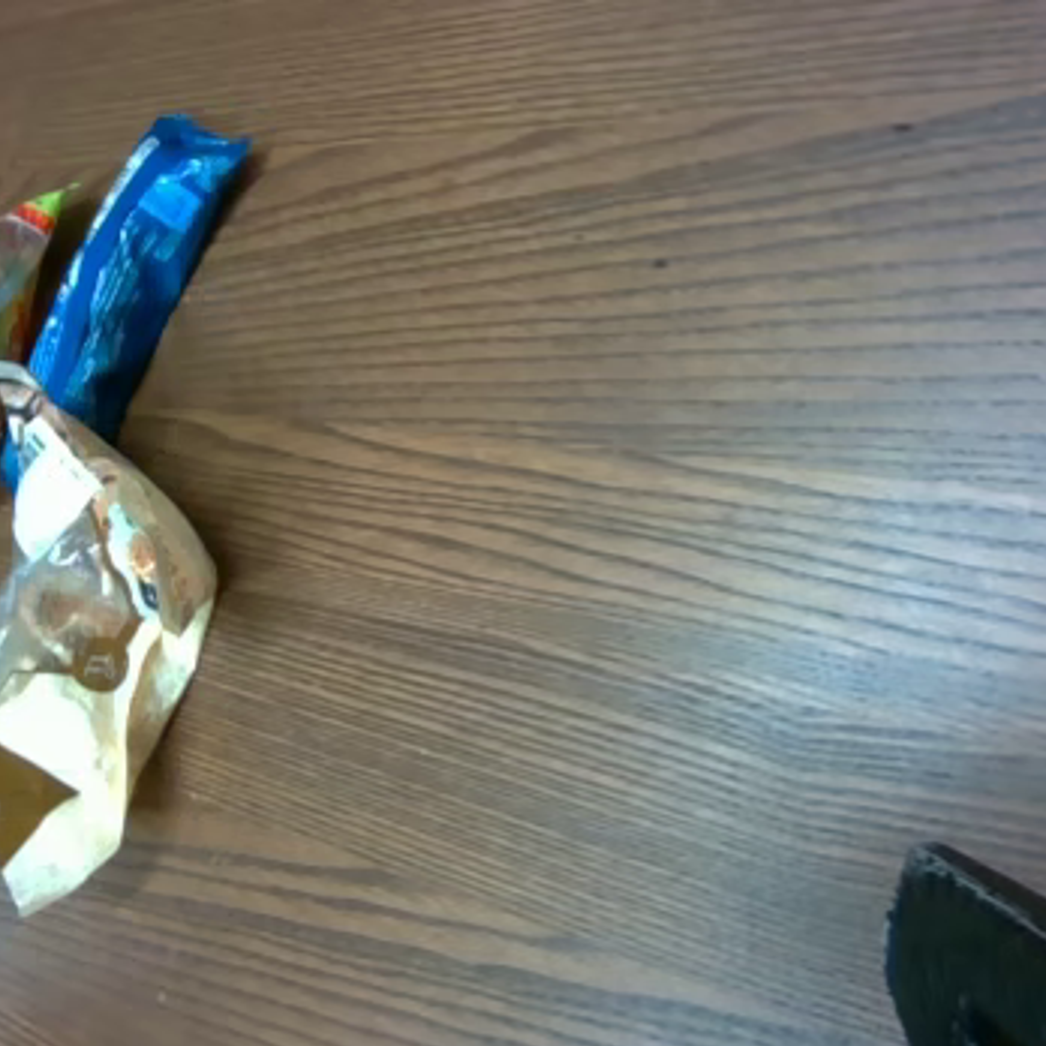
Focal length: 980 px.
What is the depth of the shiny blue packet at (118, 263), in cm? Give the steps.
True span ≈ 4.7 cm
Edges: (81, 246), (182, 293)
Span in the image = √((182 - 81)² + (293 - 246)²) = 111 px
Depth = focal length × true span / span in the image = 980 × 4.7 / 111 = 41.5 cm
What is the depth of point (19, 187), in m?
0.53
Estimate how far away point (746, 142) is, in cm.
33.1
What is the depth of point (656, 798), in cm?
31.6
